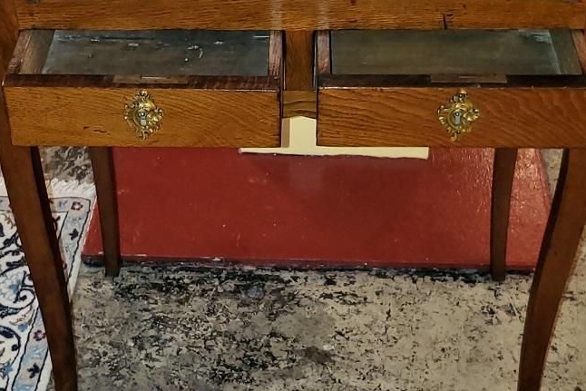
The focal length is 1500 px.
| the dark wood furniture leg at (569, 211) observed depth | 1.67m. |
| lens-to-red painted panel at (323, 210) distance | 2.28m. |
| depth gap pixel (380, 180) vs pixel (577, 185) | 0.69m. |
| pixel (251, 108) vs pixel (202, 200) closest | Pixel (251, 108). |
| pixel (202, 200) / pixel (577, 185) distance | 0.79m. |
